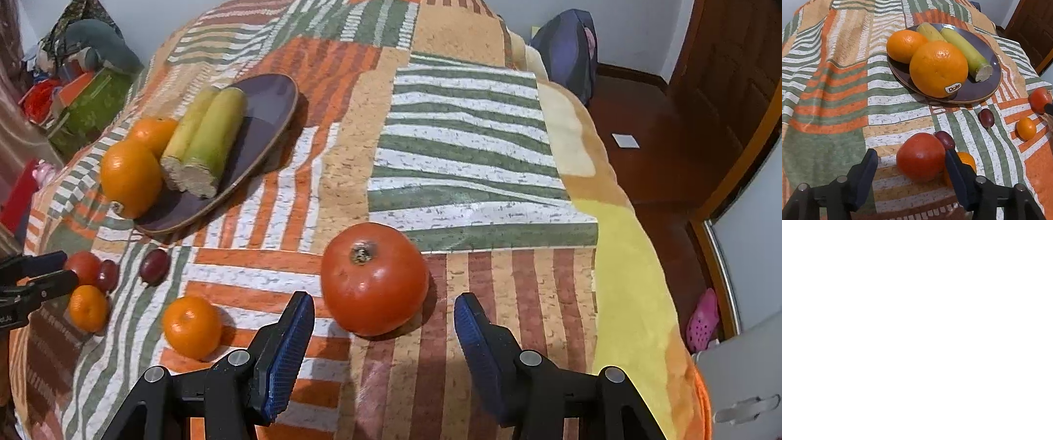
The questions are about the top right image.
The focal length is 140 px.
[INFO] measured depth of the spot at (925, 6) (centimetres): 31.9
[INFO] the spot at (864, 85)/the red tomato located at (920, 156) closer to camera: red tomato located at (920, 156)
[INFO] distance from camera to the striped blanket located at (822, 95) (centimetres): 16.4
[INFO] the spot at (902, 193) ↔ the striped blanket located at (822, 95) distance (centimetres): 15.9
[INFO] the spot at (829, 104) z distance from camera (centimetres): 16.8
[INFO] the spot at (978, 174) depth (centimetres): 13.8
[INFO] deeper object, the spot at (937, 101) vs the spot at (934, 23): spot at (934, 23)
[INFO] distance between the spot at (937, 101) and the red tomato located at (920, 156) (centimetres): 9.0
